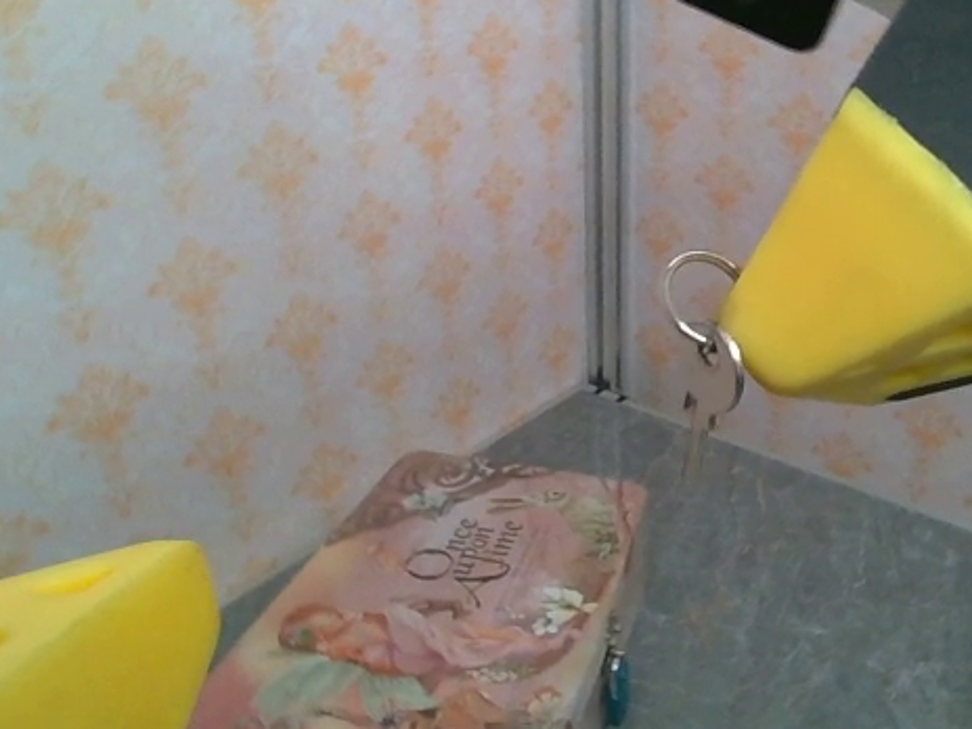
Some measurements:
<question>Is the pink box seen at (x=440, y=631) sitting left or right of the fingertips?</question>
<answer>Left</answer>
<question>how far is the padlock seen at (x=614, y=686) off the gripper centerline, left or right? I need it in centimeters.</question>
<answer>Right by 0.6cm</answer>
<question>Tell me whether the hand should shift up or down, as the wrist camera sees it, to point at the pink box seen at (x=440, y=631).</question>
<answer>Down</answer>
